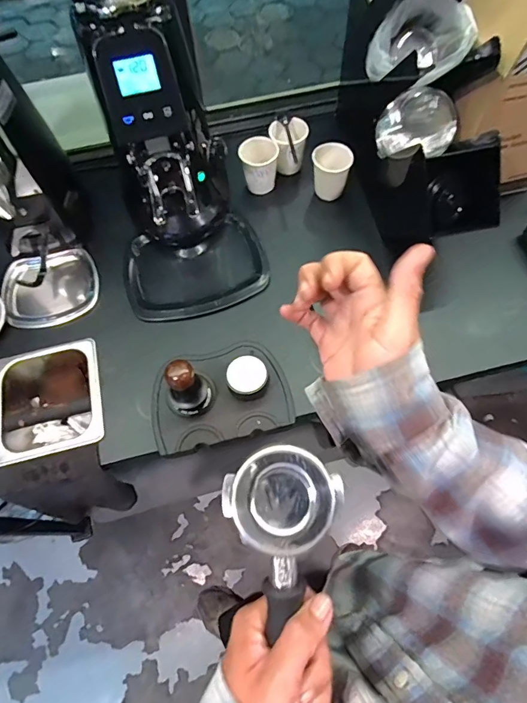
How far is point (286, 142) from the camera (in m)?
0.776
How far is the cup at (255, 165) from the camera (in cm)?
79.6
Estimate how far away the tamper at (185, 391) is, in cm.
60.7
